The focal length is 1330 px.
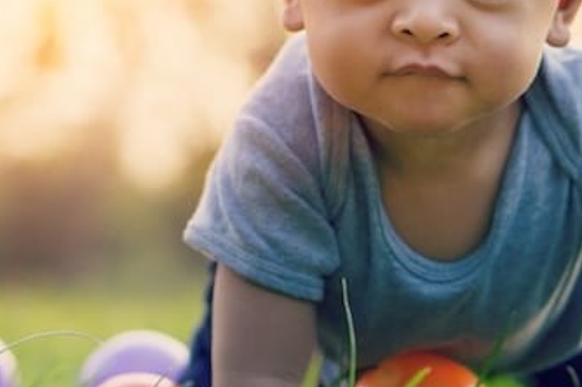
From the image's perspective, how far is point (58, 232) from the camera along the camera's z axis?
14.0 meters

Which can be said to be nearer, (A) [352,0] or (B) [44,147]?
(A) [352,0]

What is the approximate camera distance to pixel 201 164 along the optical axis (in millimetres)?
14045

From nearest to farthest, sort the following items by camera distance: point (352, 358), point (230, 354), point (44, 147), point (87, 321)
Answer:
point (352, 358) < point (230, 354) < point (87, 321) < point (44, 147)

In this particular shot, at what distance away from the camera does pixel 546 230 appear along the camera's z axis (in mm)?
2472

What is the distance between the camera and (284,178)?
233 cm

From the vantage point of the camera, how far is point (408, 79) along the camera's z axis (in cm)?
209

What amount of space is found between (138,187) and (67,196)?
2.46 feet

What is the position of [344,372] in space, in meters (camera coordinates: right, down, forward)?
(0.09, 0.31, 2.37)

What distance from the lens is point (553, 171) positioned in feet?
8.09

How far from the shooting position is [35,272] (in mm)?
13898

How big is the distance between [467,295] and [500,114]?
340 millimetres

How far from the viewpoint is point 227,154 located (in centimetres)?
243

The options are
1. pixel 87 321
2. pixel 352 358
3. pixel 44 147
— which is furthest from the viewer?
pixel 44 147

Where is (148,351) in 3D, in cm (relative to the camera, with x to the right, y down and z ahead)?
(-35, 39, 337)

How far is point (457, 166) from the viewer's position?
2.44 metres

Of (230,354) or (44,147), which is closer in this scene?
(230,354)

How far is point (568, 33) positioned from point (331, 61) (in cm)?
51

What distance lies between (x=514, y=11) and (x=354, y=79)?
0.28 m

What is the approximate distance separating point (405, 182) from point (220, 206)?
342 millimetres

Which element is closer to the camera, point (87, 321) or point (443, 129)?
point (443, 129)

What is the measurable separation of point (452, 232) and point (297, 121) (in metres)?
0.36

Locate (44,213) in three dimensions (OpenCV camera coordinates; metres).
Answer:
(-2.54, 0.20, 13.95)
